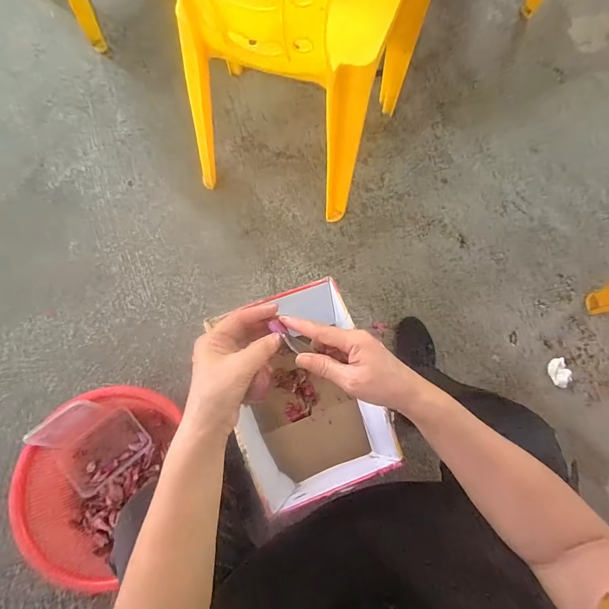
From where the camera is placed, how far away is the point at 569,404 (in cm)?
85.3

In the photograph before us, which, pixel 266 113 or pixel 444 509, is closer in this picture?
pixel 444 509

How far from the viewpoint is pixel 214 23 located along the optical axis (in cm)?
55.3

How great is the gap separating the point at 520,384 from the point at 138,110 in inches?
50.15

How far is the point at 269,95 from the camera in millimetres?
1043

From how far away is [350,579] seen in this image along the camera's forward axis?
0.456 metres

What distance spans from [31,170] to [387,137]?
1.000 m

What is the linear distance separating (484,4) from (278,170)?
951 mm

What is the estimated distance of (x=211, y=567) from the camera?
336mm

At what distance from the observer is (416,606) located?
43.3 cm

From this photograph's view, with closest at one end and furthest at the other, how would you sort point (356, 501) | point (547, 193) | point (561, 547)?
1. point (561, 547)
2. point (356, 501)
3. point (547, 193)

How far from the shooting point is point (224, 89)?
1040mm

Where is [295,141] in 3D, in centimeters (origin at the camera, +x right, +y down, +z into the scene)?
(-2.5, -46.4, 102.9)

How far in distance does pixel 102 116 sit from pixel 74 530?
1.056m

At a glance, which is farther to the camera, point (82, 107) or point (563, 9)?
point (563, 9)

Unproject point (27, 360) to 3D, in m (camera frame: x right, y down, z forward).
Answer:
(-0.654, 0.133, 0.852)

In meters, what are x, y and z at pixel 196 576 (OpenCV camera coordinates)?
(-0.095, 0.238, 0.316)

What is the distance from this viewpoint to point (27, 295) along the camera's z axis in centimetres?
89.4

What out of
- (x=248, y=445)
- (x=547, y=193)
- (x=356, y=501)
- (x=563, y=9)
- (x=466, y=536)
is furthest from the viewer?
(x=563, y=9)

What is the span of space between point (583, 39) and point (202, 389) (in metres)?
1.676

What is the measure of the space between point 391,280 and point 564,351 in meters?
0.458

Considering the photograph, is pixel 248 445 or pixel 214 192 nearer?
pixel 248 445

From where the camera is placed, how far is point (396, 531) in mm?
467
